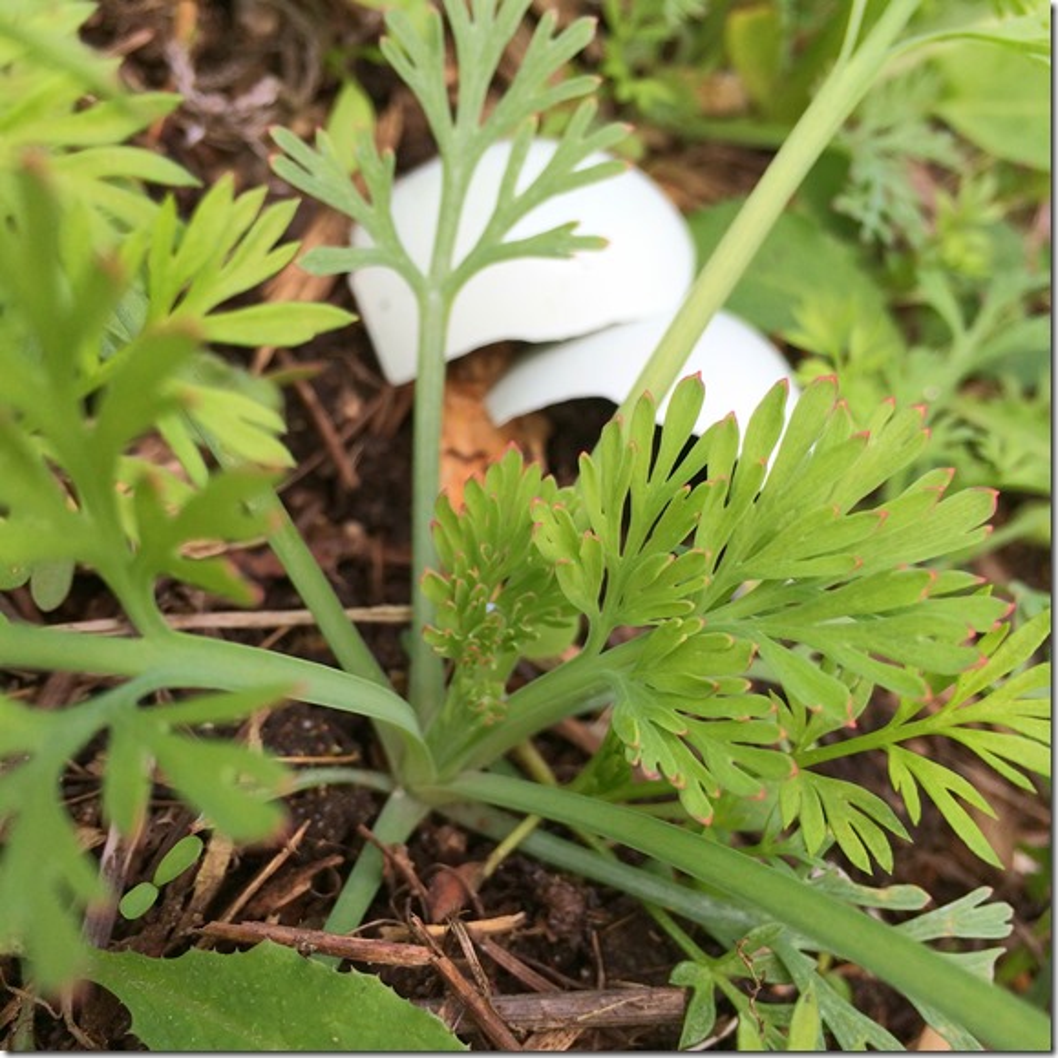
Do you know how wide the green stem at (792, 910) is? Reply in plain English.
The physical width of the green stem at (792, 910) comes out to 0.4 cm.

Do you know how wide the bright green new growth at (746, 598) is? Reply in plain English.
The physical width of the bright green new growth at (746, 598) comes out to 4.5 cm.

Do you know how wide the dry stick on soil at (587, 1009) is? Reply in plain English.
The physical width of the dry stick on soil at (587, 1009) comes out to 0.4 cm.

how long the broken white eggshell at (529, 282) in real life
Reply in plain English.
End to end, the broken white eggshell at (529, 282) spans about 4.5 cm.

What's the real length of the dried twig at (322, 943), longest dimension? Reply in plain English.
The actual length of the dried twig at (322, 943) is close to 2.5 cm.

